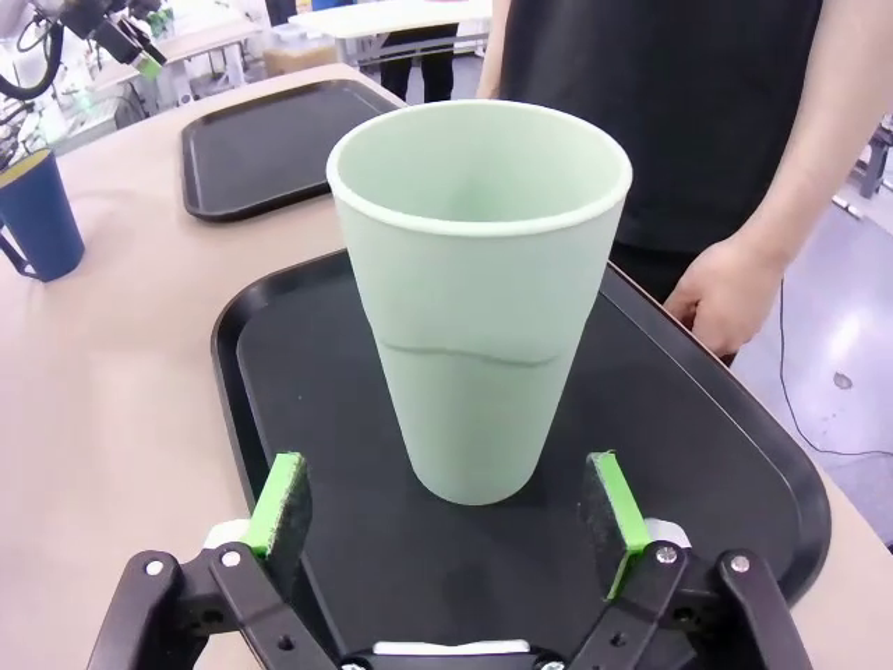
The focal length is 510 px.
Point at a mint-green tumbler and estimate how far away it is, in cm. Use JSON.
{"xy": [477, 286], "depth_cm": 12.3}
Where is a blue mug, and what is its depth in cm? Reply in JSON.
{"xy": [38, 212], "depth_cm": 33.8}
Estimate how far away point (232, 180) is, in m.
0.478
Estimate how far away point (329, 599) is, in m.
0.204
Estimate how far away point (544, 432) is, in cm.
20.5
